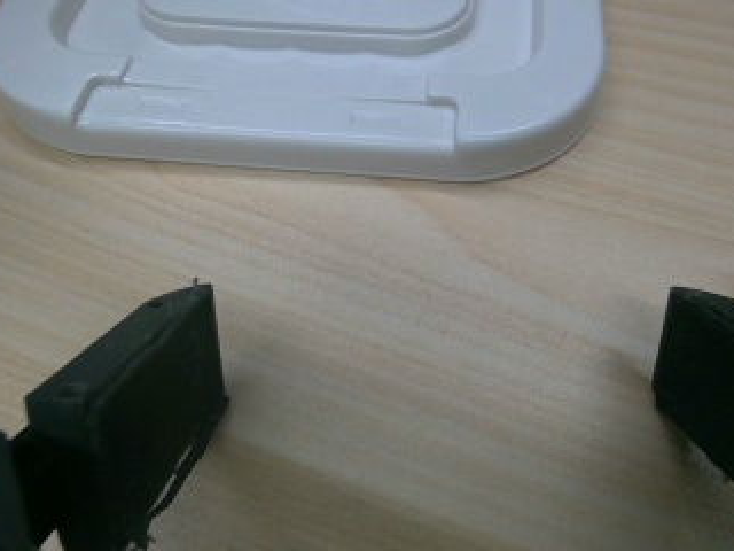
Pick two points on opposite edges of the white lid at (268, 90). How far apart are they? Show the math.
Real size ≈ 14.8 cm
Edge pixels: (1, 90), (597, 90)
Apparent size = 597 - 1 = 596 px
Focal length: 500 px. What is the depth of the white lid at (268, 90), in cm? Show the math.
Distance from the camera = focal length × real size / apparent size = 500 × 14.8 / 596 = 12.4 cm
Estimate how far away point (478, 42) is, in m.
0.14
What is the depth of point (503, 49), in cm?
13.8
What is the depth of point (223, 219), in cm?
12.0
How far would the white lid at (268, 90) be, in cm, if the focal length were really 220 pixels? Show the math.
Distance from the camera = focal length × real size / apparent size = 220 × 14.8 / 596 = 5.5 cm
